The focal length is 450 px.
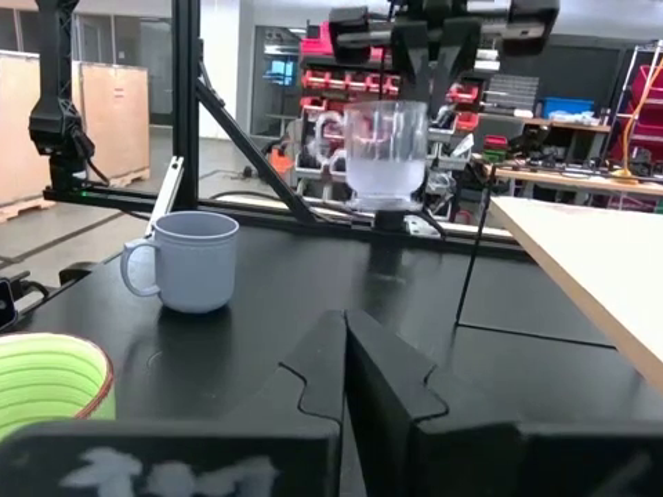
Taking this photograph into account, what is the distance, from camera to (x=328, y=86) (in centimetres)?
237.8

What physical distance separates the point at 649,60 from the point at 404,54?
4417 millimetres

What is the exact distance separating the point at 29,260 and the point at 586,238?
10.032ft

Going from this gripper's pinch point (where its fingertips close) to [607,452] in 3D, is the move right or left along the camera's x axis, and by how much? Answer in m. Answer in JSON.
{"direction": "right", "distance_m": 0.020}

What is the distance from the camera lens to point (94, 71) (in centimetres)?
329.0

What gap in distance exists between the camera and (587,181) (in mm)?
2120

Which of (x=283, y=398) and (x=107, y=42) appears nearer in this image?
(x=283, y=398)

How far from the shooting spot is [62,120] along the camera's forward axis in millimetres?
754

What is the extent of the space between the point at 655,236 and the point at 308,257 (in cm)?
40.4

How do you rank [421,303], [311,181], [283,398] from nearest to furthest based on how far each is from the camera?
[283,398], [421,303], [311,181]

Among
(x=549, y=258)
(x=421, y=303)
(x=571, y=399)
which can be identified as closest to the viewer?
(x=549, y=258)

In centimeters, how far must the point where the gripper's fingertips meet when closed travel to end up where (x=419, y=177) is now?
27.7

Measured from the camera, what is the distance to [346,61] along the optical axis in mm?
434

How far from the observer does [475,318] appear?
520mm

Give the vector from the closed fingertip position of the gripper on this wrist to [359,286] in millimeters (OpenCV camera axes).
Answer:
(32, 29, 462)

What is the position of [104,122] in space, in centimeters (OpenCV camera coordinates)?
(-180.8, -100.5, 343.5)

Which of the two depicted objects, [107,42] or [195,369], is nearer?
[195,369]

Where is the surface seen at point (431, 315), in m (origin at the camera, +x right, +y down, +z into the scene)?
(0.111, 0.076, 0.516)

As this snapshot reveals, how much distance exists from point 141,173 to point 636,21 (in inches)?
171.62

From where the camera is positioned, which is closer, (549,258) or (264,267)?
(549,258)

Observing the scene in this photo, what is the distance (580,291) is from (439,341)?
22.2 centimetres

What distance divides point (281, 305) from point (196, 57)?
18.17 inches

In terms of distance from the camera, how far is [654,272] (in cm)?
28.6

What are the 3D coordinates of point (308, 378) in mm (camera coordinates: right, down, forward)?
(-4, 20, 69)

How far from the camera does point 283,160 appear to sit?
9.014ft

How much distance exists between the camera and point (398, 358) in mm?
78

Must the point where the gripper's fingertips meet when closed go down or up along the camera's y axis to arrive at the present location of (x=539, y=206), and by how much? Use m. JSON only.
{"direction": "up", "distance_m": 0.058}
